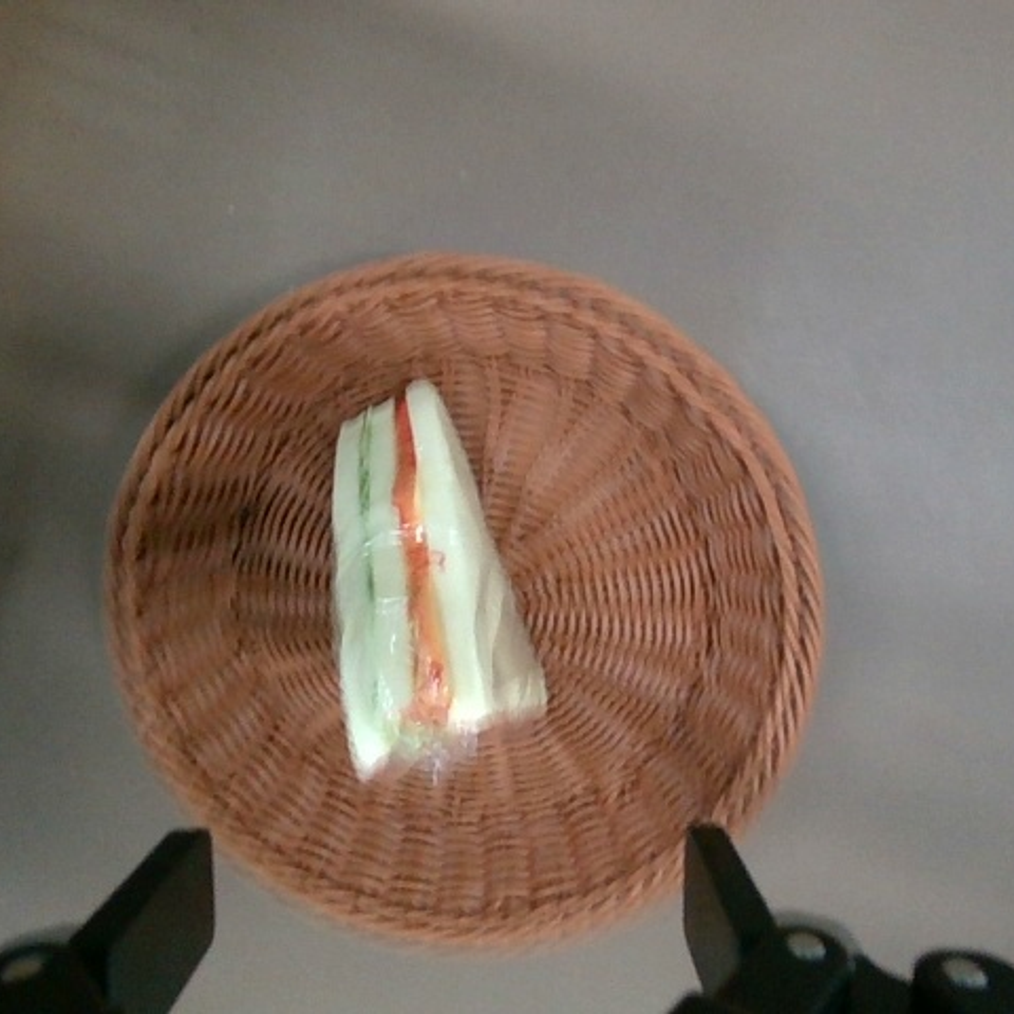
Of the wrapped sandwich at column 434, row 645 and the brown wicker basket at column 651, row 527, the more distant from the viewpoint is the brown wicker basket.
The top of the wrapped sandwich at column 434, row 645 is one hundred twenty-six millimetres above the tabletop.
